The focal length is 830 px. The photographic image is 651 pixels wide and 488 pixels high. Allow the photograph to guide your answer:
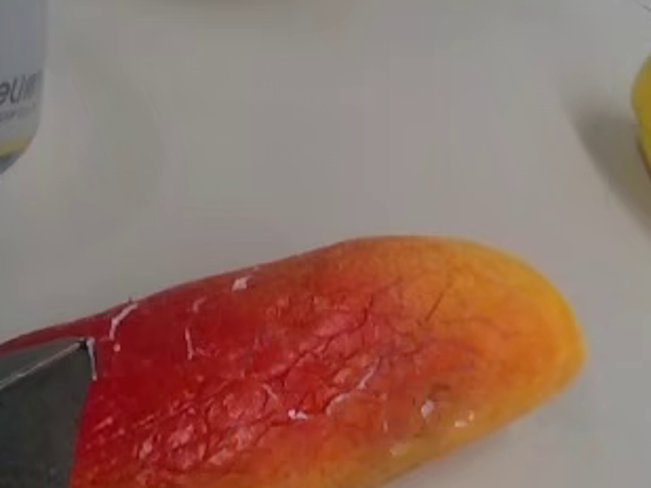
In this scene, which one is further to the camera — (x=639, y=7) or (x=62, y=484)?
(x=639, y=7)

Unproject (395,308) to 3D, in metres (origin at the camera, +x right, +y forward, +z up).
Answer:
(0.012, 0.148, -0.012)

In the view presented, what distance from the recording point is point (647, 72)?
0.252 meters

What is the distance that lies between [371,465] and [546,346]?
0.043 meters

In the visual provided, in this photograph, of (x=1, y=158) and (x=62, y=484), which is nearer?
(x=62, y=484)

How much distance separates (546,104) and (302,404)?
181 mm

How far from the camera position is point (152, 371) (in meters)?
0.129

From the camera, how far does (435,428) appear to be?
0.463 ft

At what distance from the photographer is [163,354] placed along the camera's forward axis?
0.432 ft

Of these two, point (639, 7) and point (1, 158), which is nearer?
point (1, 158)

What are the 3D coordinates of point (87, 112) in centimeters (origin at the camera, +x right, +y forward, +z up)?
(-6.1, 21.7, 3.4)

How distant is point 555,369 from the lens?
0.512 ft

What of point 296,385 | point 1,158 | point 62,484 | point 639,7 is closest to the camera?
point 62,484

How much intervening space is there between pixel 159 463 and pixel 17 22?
3.77 inches

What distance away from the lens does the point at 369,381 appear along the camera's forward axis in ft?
0.452

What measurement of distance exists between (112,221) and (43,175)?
21mm

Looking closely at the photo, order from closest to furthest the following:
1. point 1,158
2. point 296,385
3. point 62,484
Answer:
point 62,484, point 296,385, point 1,158

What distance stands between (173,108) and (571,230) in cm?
11.5

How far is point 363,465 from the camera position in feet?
0.439

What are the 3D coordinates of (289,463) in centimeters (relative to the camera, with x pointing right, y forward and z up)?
(-0.6, 12.7, -3.4)

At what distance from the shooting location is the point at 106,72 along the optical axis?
0.758ft

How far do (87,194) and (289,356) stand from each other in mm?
84

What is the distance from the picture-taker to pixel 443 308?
151 mm
